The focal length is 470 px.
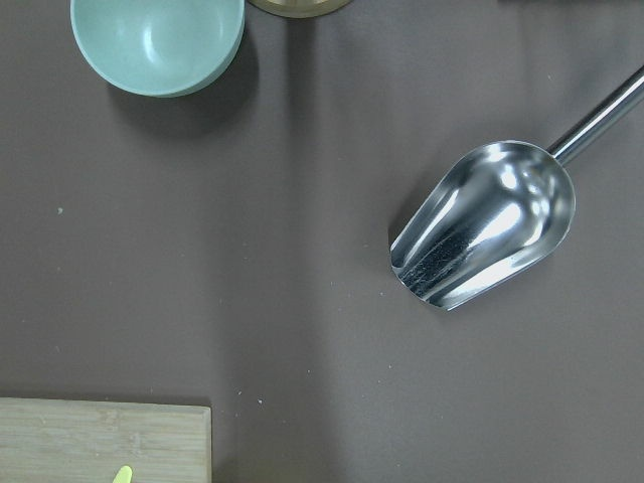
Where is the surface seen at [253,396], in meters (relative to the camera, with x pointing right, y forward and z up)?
(-0.061, 0.402, -0.136)

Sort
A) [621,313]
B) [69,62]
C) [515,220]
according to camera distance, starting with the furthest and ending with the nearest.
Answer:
[69,62]
[621,313]
[515,220]

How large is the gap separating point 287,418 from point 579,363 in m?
0.25

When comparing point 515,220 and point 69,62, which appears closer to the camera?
point 515,220

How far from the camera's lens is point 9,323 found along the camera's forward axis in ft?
1.37

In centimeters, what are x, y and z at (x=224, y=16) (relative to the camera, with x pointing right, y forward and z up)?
(-7.9, 37.2, 17.9)

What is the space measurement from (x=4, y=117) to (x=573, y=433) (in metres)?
0.56

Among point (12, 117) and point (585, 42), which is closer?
point (585, 42)

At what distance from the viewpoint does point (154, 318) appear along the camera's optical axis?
407mm

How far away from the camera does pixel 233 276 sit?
0.40 m

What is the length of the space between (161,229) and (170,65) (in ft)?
0.45

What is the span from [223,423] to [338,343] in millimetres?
123

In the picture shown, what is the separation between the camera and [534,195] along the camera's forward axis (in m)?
0.35

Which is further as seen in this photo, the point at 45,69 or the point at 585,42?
the point at 45,69

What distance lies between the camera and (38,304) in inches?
16.37

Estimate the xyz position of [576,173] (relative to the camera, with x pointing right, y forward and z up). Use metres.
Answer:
(0.204, 0.376, 0.054)

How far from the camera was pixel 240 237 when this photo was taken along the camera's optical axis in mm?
399

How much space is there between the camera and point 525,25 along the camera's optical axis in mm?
375

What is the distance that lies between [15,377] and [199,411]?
0.18 meters

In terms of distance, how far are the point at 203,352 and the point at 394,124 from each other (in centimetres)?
25.4

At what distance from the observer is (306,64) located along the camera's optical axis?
1.281 feet

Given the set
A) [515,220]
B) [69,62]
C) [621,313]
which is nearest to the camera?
[515,220]

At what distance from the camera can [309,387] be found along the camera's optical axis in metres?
0.40
